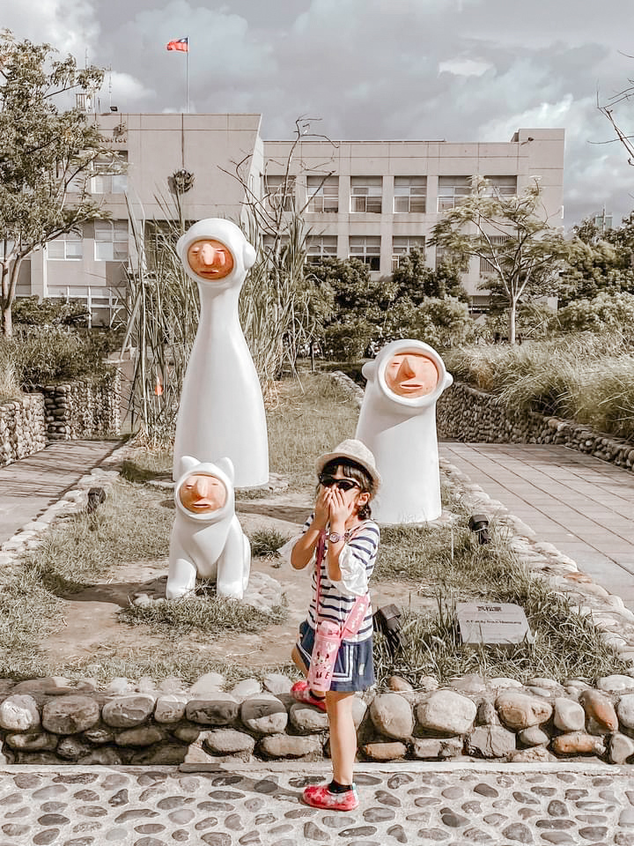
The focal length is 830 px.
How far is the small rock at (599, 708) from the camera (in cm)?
292.2
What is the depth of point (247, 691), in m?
3.082
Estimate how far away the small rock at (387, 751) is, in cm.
291.0
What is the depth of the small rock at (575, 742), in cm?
292.8
